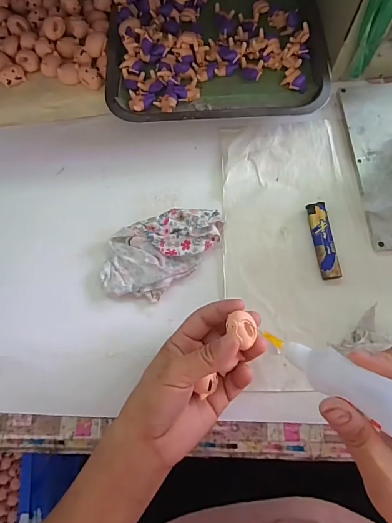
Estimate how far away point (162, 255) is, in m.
0.38
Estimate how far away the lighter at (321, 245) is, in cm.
38.7
